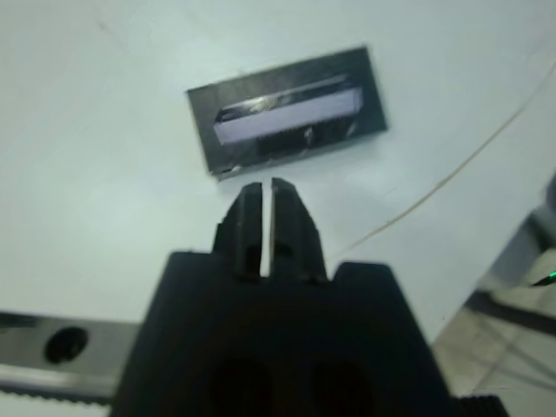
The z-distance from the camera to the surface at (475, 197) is 17 centimeters.
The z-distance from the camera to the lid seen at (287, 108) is 15 centimeters.
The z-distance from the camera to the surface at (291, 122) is 15 centimeters.
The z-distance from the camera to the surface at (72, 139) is 19 centimeters.
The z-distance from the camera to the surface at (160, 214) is 18 centimeters.
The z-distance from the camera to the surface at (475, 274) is 17 centimeters.
